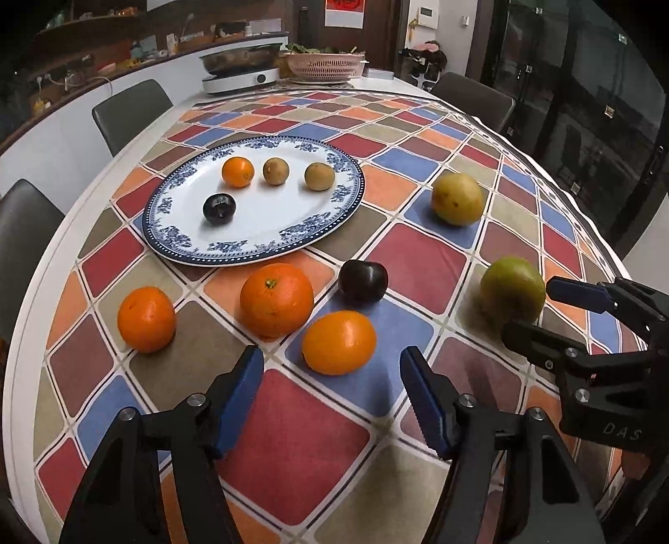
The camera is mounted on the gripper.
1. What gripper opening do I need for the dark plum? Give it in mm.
29 mm
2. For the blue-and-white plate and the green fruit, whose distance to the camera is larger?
The blue-and-white plate
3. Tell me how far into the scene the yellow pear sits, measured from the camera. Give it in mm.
183 mm
